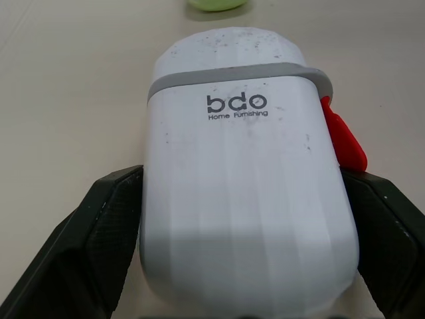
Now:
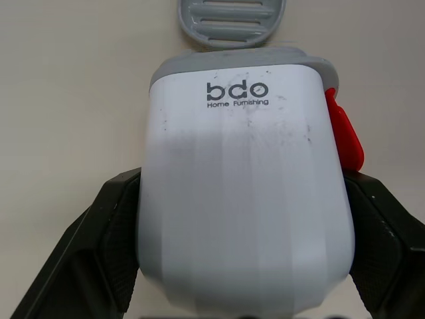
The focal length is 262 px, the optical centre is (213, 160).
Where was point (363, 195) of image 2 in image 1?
on the gripper
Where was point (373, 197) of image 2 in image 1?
on the gripper
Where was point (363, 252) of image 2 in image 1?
on the gripper
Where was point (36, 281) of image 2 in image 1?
on the gripper
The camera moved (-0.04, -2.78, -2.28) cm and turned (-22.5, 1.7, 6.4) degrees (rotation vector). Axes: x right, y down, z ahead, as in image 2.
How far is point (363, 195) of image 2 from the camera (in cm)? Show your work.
Match in image 1: it moves with the camera, so can't triangulate
Depth ≈ 7.0 cm
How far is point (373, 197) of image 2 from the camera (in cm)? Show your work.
Match in image 1: it moves with the camera, so can't triangulate
Depth ≈ 6.8 cm
